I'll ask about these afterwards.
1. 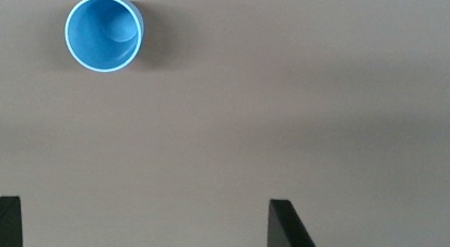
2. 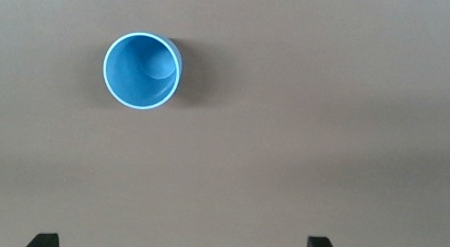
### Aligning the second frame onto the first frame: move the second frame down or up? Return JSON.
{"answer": "up"}

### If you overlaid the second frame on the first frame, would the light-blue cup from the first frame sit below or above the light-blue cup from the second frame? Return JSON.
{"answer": "above"}

